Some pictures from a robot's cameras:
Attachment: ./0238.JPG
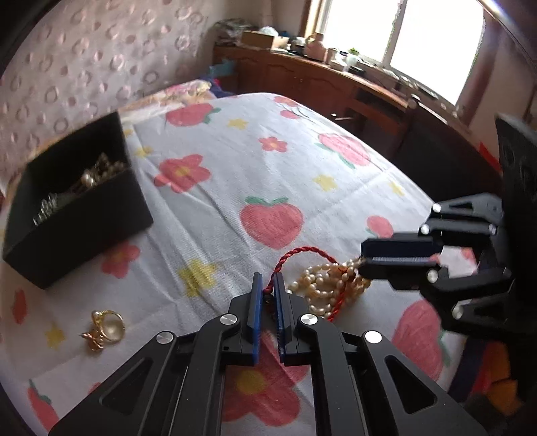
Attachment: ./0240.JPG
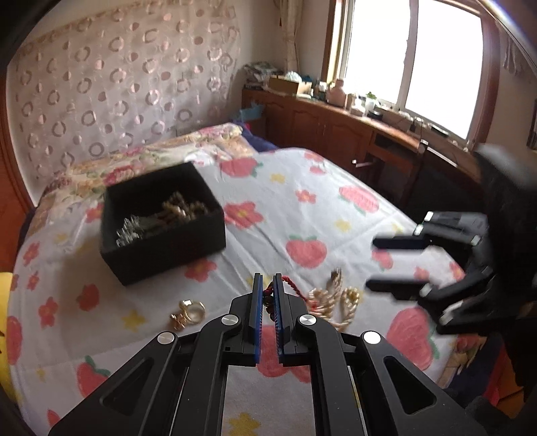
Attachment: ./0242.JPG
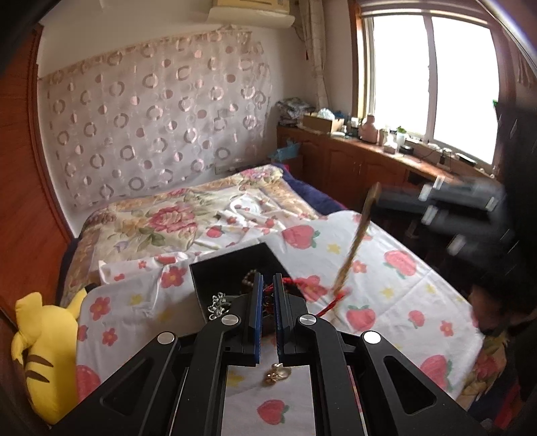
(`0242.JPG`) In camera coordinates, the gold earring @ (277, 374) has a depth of 20.8 cm.
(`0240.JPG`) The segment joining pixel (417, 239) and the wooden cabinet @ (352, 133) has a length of 128.4 cm.
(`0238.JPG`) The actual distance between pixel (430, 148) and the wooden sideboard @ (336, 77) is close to 81.1 cm.
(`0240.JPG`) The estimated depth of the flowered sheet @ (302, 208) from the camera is 29.6 cm.
